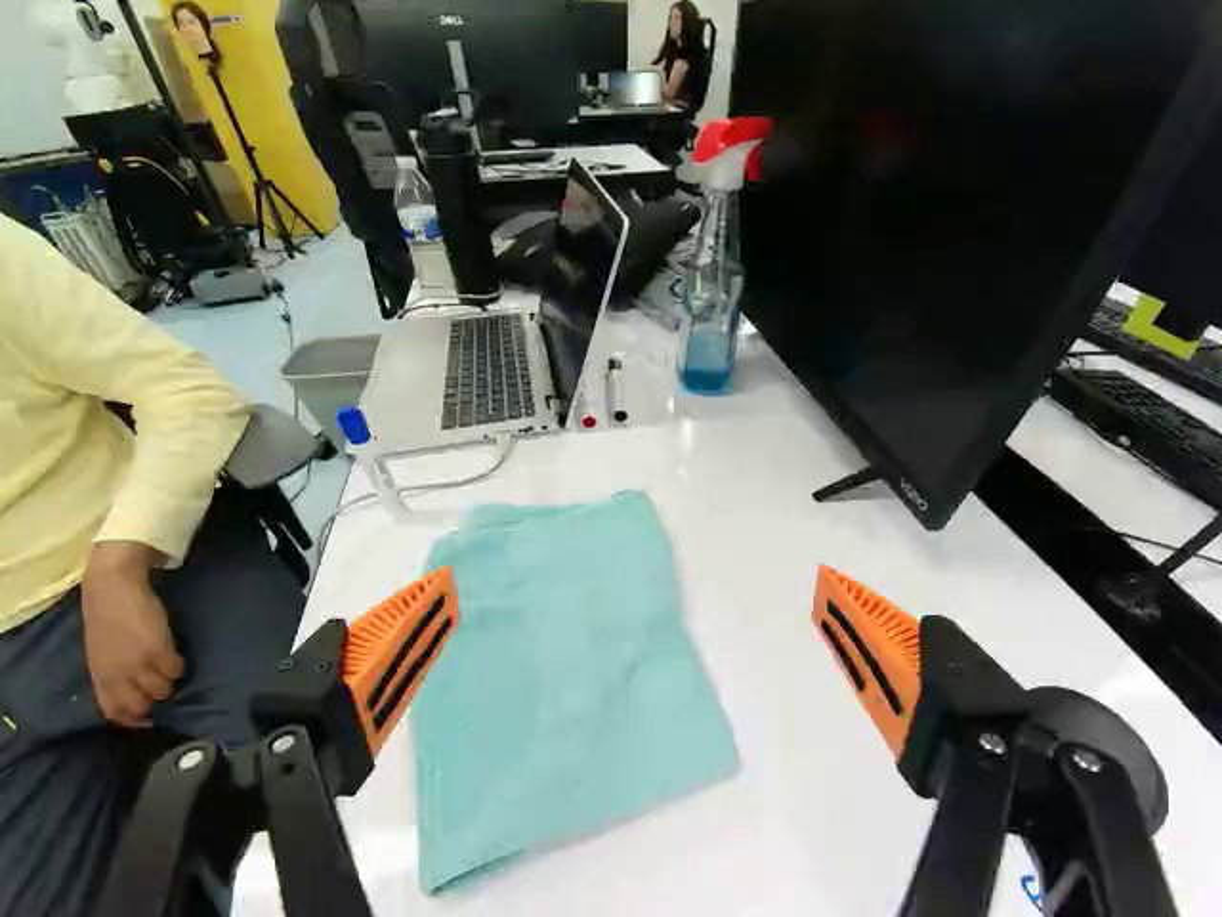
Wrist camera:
need width of the green towel
No need to be exact. 19 cm
Identify whichever of the laptop and the green towel lies farther from the camera. the laptop
Depth of the black screen from the viewer? No need to be exact. 32 cm
